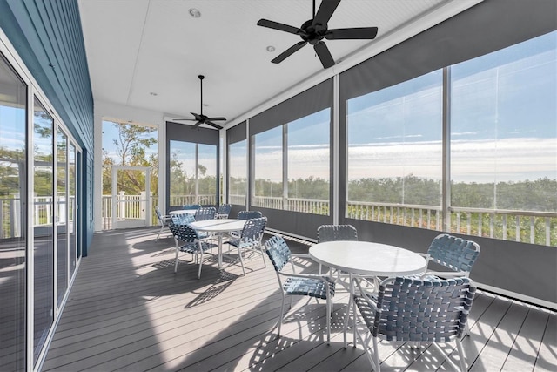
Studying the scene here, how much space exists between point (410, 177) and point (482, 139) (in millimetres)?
1022

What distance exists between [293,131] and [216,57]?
253 cm

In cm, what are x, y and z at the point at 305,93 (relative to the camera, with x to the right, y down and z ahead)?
(62, -210, 570)

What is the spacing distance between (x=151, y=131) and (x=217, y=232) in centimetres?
684

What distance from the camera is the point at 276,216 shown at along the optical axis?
266 inches

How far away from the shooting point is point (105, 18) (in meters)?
3.54

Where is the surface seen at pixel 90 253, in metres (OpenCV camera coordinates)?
(-3.54, 1.26, 4.72)

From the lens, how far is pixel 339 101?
4781 mm

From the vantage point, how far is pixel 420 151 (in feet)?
12.3

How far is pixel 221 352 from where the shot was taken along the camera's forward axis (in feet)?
6.32

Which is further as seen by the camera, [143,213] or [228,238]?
[143,213]

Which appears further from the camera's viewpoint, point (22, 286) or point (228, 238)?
point (228, 238)

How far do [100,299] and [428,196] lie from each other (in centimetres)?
442

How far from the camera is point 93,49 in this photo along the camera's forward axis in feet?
14.1

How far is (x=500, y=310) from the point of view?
260cm

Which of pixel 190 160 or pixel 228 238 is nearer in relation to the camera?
pixel 228 238

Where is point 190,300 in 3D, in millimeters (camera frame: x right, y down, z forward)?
(-988, 1285, 2803)

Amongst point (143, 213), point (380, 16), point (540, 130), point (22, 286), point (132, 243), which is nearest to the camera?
point (22, 286)

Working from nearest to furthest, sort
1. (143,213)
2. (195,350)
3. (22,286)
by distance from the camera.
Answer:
(22,286) → (195,350) → (143,213)

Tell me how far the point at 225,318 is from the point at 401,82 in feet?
13.0

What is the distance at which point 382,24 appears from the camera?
12.0ft

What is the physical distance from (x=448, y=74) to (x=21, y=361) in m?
4.86

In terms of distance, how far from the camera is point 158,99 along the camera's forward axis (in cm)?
683
